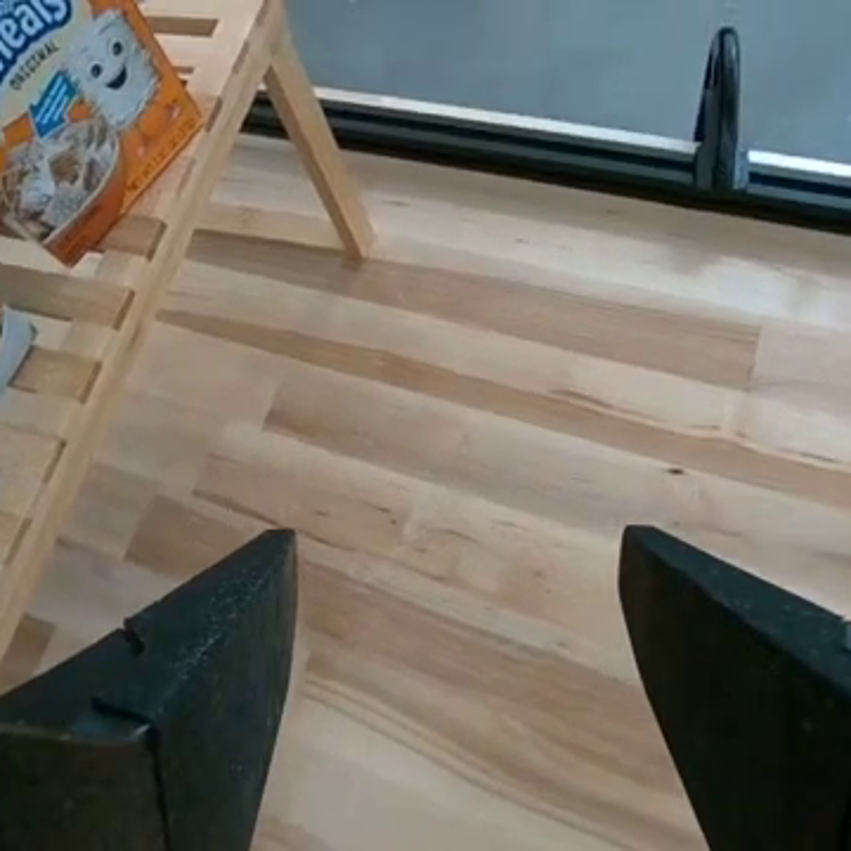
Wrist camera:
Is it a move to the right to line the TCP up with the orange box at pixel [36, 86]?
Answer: No.
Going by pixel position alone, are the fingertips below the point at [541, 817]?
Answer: No.
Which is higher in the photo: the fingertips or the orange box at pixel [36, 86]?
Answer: The orange box at pixel [36, 86].
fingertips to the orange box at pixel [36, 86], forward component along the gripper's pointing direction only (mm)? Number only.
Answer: 142
